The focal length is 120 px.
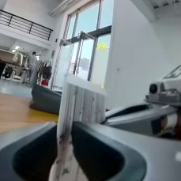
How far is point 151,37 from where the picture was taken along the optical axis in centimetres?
247.2

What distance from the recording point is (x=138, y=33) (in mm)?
2670

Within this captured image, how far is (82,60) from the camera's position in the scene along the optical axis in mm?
4093

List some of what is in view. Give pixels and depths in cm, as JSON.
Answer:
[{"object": "upright white printed card", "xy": [79, 114], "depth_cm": 12.6}]

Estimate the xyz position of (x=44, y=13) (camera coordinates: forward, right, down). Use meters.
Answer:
(5.054, -2.284, -4.040)

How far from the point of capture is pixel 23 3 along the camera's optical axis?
13.468ft

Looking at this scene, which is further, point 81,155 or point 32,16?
point 32,16

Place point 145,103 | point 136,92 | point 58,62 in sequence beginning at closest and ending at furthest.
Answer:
point 145,103 → point 136,92 → point 58,62

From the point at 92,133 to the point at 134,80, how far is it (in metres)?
2.855

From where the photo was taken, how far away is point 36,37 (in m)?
5.179

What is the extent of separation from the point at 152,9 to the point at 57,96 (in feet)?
9.254

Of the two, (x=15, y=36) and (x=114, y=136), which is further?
(x=15, y=36)

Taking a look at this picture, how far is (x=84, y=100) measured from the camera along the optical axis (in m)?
0.130

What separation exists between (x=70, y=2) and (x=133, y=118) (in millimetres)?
6033

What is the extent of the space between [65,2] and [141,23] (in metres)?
3.930

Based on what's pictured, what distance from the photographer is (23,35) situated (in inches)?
186.74

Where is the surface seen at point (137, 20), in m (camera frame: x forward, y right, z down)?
(2.663, 1.268, -1.678)

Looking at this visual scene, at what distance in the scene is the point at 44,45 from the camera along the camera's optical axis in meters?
5.565
